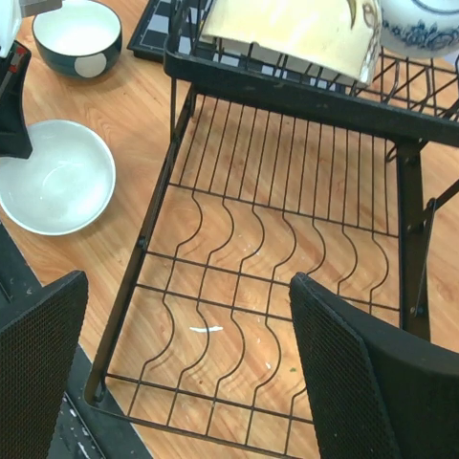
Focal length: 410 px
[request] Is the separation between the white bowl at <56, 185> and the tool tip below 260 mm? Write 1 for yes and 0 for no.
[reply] 0
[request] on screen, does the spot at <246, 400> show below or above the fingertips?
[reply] below
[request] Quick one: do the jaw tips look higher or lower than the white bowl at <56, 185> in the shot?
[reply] lower
